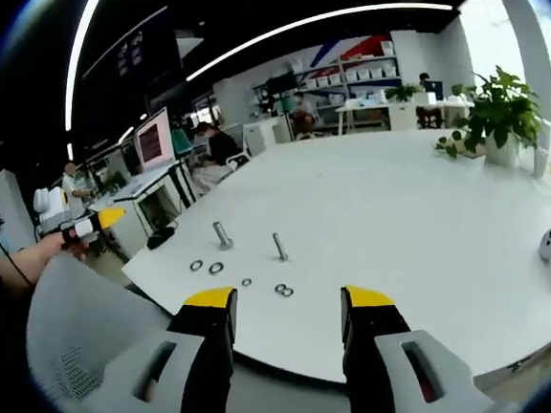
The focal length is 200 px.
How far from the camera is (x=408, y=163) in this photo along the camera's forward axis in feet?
1.90

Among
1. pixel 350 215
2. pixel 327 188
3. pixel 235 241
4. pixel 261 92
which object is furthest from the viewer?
pixel 261 92

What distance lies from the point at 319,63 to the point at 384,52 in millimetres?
1906

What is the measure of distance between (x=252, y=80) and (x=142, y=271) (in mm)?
6699

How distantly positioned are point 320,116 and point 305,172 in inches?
203.42

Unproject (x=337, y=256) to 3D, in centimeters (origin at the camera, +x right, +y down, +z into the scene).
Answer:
(11.1, 9.1, 34.4)

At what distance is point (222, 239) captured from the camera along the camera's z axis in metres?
0.45

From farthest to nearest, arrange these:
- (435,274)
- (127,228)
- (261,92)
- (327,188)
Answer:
(261,92) > (127,228) > (327,188) > (435,274)

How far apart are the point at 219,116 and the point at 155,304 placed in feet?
20.20

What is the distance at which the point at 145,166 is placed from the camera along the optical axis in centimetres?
90.1

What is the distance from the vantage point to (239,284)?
35.3 centimetres

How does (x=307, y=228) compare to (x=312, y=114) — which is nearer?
(x=307, y=228)

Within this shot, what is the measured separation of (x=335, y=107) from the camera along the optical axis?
16.125 ft

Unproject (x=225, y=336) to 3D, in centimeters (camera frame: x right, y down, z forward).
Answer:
(-2.2, 5.7, 7.3)

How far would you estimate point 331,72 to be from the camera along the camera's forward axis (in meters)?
4.54

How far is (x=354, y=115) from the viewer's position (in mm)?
4336

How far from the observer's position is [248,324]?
0.27 m

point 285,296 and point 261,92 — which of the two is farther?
point 261,92

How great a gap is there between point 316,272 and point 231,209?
395mm

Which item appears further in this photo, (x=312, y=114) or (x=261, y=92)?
(x=261, y=92)

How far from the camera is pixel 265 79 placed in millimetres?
5436

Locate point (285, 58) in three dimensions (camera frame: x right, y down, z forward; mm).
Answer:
(283, -4422, 4866)

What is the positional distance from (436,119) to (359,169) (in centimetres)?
302.5
